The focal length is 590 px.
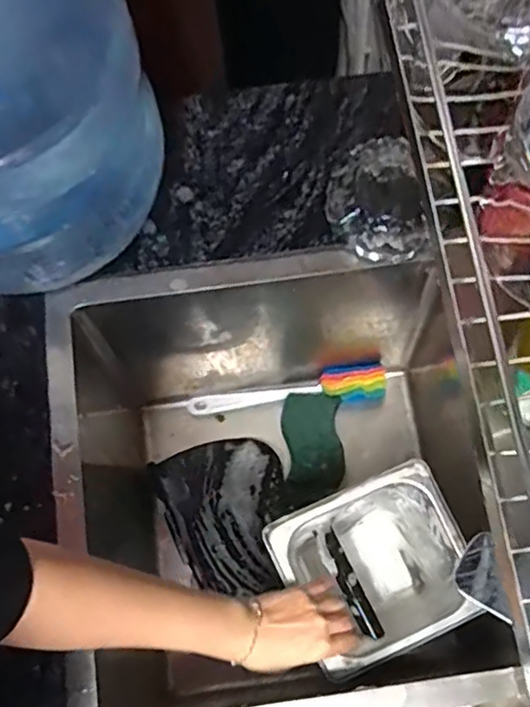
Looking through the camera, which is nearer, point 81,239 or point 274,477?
point 81,239

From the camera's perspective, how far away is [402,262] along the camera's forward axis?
58.7 cm

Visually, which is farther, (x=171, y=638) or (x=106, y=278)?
(x=106, y=278)

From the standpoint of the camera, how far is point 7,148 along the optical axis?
44.3 cm

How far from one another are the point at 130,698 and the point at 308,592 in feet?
0.621

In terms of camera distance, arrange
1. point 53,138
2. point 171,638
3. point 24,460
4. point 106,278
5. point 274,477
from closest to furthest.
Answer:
point 171,638 → point 53,138 → point 24,460 → point 106,278 → point 274,477

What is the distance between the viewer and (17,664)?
39.3 cm

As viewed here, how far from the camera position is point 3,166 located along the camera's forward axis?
0.450 meters

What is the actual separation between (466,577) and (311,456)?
1.264 feet

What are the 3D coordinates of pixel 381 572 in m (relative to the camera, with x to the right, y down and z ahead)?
(0.140, 0.264, 0.673)

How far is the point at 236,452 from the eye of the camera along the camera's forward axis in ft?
2.446

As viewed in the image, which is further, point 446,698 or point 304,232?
point 304,232

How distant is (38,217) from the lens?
1.636 feet

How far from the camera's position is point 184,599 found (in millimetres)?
414

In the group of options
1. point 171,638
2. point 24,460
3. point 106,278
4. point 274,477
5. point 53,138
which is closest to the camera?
point 171,638

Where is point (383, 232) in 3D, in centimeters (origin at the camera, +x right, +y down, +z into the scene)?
(10.9, -10.1, 57.9)

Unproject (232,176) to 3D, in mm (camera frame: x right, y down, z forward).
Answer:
(-30, -159, 641)

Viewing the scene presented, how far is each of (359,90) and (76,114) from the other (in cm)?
32.1

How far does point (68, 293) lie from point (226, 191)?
0.587 feet

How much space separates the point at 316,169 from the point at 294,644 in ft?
1.471

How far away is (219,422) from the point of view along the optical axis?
2.520 feet

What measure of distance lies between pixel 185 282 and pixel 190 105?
0.195 m

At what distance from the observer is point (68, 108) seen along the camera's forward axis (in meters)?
0.445
